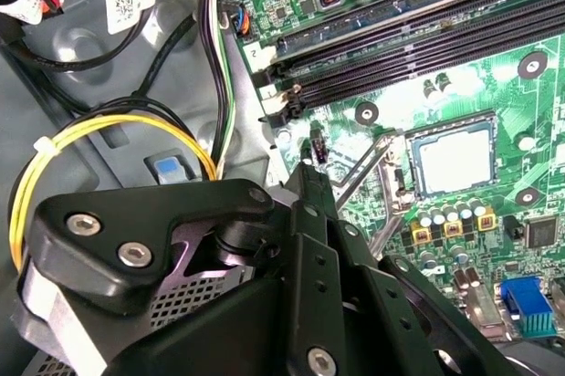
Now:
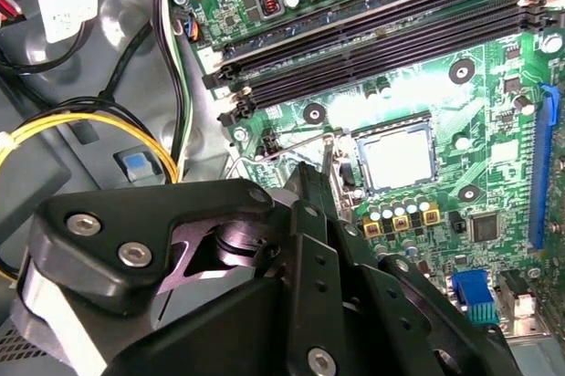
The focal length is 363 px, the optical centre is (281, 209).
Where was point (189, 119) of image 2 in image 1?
[231, 119]
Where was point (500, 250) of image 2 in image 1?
[555, 256]
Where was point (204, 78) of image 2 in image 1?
[253, 76]
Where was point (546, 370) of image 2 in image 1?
out of view
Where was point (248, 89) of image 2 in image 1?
[298, 87]
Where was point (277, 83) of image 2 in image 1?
[330, 80]
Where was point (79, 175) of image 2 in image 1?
[107, 181]
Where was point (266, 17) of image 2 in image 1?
[323, 8]
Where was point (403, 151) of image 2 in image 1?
[462, 152]
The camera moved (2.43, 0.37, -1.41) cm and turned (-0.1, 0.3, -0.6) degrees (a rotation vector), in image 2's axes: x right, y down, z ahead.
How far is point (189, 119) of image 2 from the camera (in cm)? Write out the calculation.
In image 1: (231, 119)
Lens distortion: small
Corrected for the turn = (231, 119) rotated by (0.1, -0.3, 0.6) degrees = (230, 118)
Parallax in x = 230 - 189 = 41 px
Pixels from centre = 230 - 281 = -51 px
Depth = (focal length * move right - pixels from centre * move ahead) / parallax = (363 * 2.43 - (-51) * (-1.41)) / 41 = (882.09 - 71.91) / 41 = 810.18 / 41 = 19.8 cm
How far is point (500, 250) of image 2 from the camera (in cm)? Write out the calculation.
In image 1: (555, 256)
Lens distortion: small
Corrected for the turn = (555, 256) rotated by (0.1, -0.3, 0.6) degrees = (551, 258)
Parallax in x = 551 - 500 = 51 px
Pixels from centre = 551 - 281 = 270 px
Depth = (focal length * move right - pixels from centre * move ahead) / parallax = (363 * 2.43 - 270 * (-1.41)) / 51 = (882.09 - (-380.7)) / 51 = 1262.79 / 51 = 24.8 cm
